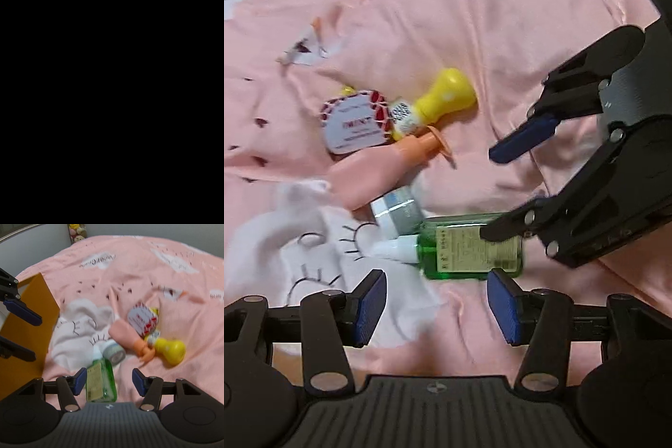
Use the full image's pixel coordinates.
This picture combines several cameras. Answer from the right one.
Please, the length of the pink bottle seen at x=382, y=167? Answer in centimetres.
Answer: About 9.9 cm.
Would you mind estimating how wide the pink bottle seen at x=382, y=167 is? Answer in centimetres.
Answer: That'd be about 3.7 cm.
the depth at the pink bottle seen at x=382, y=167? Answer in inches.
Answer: 11.3 in or so.
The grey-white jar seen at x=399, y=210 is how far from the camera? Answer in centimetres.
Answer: Its depth is about 27.8 cm.
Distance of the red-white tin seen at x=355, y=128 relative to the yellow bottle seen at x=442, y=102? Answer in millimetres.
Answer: 75 mm
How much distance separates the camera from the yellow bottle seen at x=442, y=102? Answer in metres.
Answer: Maybe 0.296 m.
